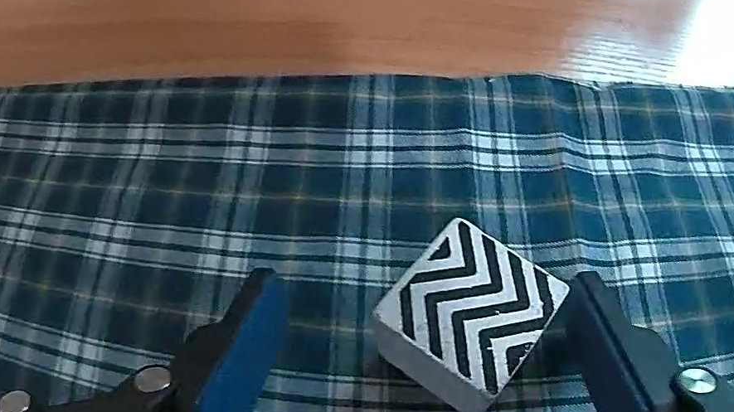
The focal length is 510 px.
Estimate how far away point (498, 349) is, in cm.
9.6
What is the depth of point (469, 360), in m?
0.095
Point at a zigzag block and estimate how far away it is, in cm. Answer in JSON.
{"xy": [473, 316], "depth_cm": 10.1}
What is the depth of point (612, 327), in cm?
9.0
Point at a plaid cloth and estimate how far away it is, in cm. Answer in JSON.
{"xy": [91, 212], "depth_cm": 13.6}
